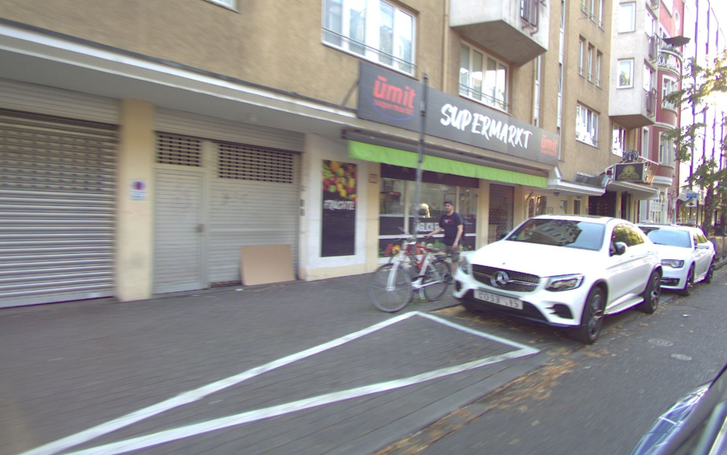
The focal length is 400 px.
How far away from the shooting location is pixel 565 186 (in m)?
14.2

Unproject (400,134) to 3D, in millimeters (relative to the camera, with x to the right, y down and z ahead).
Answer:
(780, -1902, 8467)

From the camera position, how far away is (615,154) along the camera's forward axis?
68.7 ft

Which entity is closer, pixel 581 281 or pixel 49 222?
pixel 581 281

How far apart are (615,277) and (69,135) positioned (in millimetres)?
8035

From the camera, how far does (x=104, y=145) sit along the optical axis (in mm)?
6034

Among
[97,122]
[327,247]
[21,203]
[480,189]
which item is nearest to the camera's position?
[21,203]

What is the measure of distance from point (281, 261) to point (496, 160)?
6572 millimetres

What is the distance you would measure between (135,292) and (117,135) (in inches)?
94.1

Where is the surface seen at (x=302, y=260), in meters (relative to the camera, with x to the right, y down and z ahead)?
(-1.29, 0.67, 8.38)

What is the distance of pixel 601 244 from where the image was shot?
5866 mm

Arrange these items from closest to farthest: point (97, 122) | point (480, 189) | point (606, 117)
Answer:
point (97, 122), point (480, 189), point (606, 117)

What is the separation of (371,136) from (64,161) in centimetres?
513

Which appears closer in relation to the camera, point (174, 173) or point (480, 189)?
point (174, 173)

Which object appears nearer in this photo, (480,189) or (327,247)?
(327,247)

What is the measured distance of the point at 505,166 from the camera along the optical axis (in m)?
11.6

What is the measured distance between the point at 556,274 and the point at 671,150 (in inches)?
1176

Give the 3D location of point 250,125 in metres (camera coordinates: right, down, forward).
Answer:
(-2.16, -1.87, 7.44)

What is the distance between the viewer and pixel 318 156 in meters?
8.30

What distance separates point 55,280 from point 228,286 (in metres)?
2.59

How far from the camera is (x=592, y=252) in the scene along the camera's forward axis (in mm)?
5537

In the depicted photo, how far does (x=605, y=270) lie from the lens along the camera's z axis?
534cm

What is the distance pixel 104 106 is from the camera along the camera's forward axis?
5.80m
